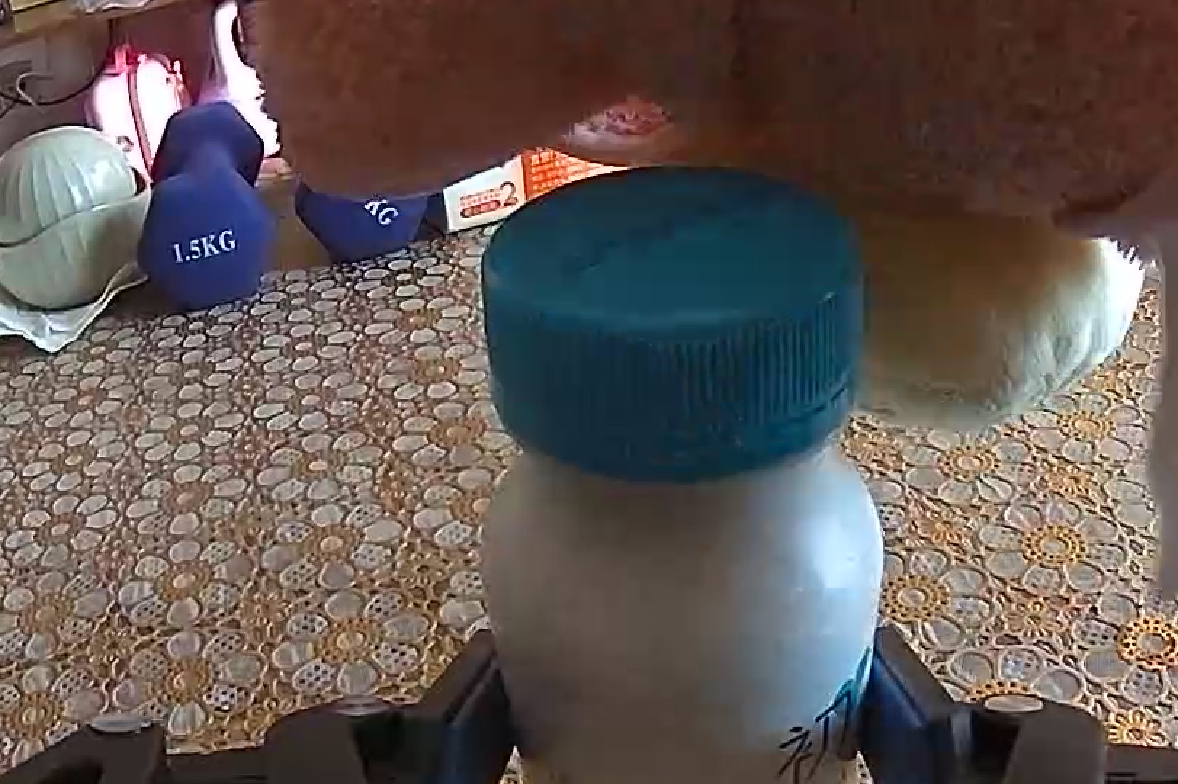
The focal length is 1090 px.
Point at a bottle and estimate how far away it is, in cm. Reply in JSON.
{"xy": [684, 537], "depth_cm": 9.7}
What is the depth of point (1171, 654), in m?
0.254
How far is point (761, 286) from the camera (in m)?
0.089
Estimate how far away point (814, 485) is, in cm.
10.1
